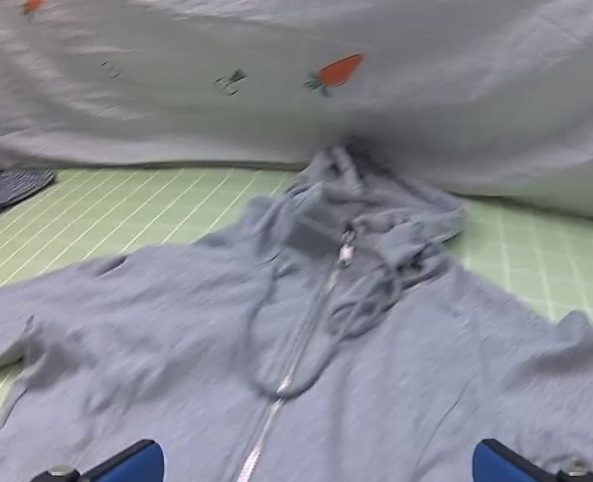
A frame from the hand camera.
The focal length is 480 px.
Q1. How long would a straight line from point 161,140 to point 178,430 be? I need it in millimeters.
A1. approx 480 millimeters

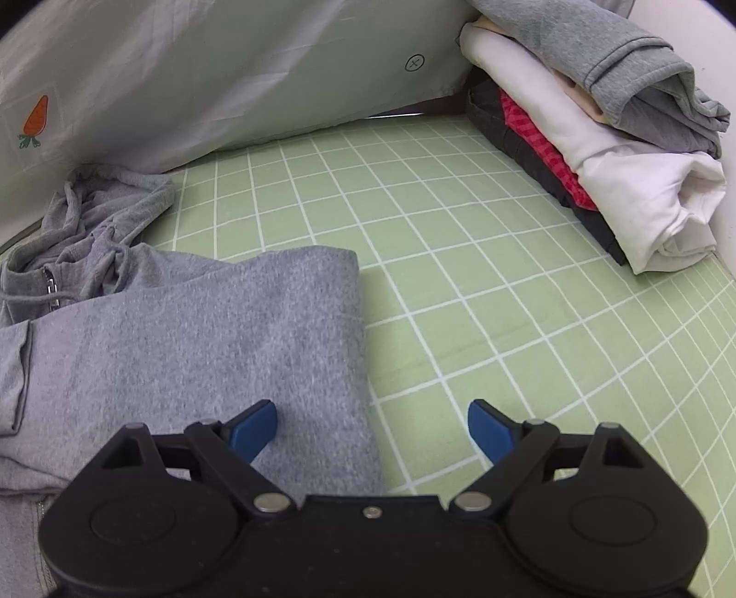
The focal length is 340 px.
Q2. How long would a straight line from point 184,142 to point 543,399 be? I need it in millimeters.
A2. approx 413 millimeters

